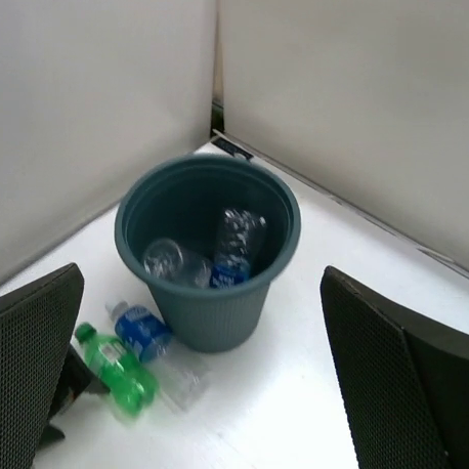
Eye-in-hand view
Grasp planning: width of the blue label near (139, 330)? Answer: 0.062 metres.
The blue label near (139, 330) and the green bottle near (117, 367): distance? Answer: 0.061 metres.
Please report the distance between the lens and the green bottle near (117, 367). Answer: 0.575 metres.
